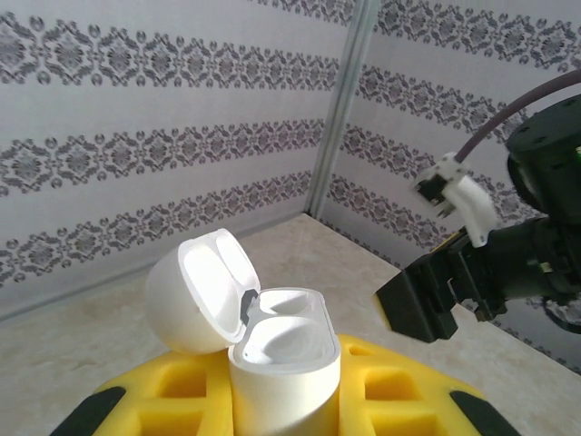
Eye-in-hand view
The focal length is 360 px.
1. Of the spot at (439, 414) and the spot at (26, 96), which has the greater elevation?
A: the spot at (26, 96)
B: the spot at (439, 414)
B
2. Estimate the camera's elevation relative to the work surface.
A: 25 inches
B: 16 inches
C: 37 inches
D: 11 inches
B
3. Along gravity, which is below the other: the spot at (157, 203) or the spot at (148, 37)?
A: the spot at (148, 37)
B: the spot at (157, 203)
B
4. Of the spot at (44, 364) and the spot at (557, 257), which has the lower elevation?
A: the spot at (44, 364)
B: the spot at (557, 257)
A
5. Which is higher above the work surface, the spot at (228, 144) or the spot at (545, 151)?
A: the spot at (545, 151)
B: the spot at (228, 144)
A
